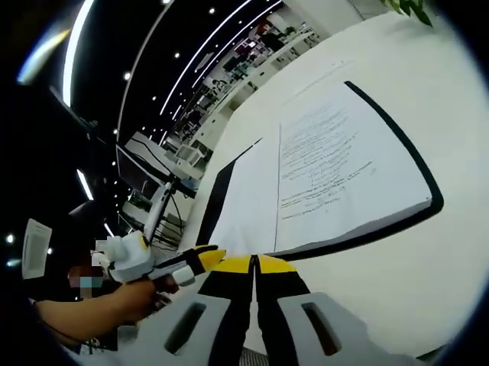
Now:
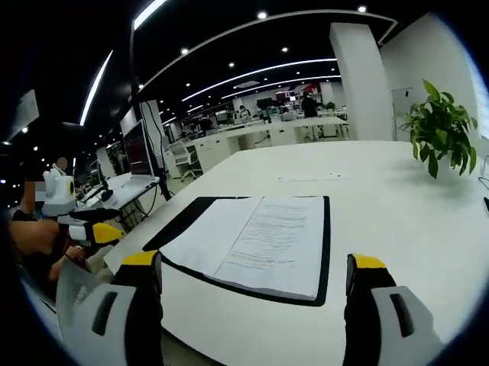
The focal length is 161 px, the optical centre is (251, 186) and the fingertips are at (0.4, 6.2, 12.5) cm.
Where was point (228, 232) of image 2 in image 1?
[264, 182]
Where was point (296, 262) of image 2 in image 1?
[373, 162]
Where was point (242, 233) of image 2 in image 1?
[281, 172]
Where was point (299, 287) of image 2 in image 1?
[405, 195]
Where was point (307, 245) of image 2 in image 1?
[369, 132]
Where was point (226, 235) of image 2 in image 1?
[264, 187]
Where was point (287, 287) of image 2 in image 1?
[386, 208]
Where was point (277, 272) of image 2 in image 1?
[357, 192]
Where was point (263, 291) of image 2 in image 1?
[359, 232]
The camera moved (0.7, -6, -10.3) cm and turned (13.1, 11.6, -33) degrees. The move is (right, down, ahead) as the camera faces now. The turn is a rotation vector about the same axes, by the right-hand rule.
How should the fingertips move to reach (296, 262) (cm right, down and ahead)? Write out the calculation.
Match in image 1: (373, 162)
Lens distortion: too large to triangulate
Depth by eye ≈ 25.3 cm
Right of the camera ≈ 7.9 cm
Down from the camera ≈ 13.4 cm
Offset = (right, down, depth) − fingertips = (7.9, 13.4, 25.3) − (0.4, 6.2, 12.5) = (7.5, 7.2, 12.8) cm
Between the fingers? no
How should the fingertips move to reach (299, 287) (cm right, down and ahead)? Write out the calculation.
Match in image 1: (405, 195)
Lens distortion: too large to triangulate
Depth by eye ≈ 20.5 cm
Right of the camera ≈ 7.5 cm
Down from the camera ≈ 15.6 cm
Offset = (right, down, depth) − fingertips = (7.5, 15.6, 20.5) − (0.4, 6.2, 12.5) = (7.1, 9.4, 8.0) cm
Between the fingers? no
